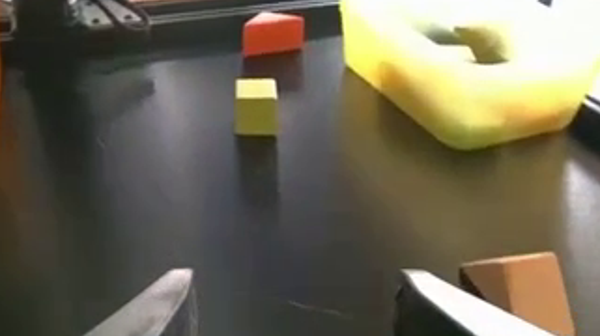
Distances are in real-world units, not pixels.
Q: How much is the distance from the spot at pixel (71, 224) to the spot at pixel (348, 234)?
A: 0.160m
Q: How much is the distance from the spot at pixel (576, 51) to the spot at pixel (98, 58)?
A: 0.389m
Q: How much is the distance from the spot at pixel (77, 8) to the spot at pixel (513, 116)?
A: 0.388m
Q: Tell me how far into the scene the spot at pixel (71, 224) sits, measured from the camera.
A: 0.343m
